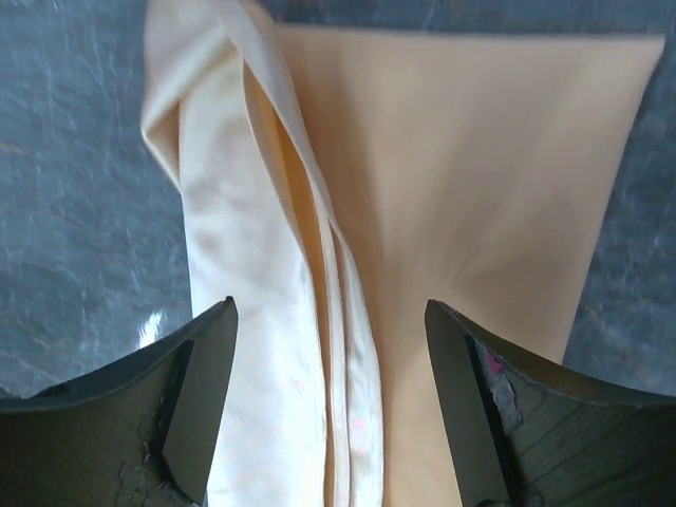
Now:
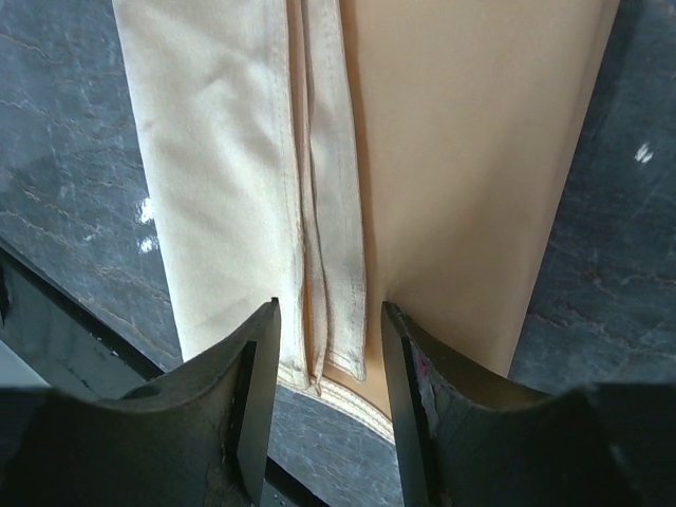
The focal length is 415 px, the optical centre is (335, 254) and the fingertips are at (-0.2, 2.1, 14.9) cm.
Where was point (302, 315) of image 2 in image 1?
[323, 486]
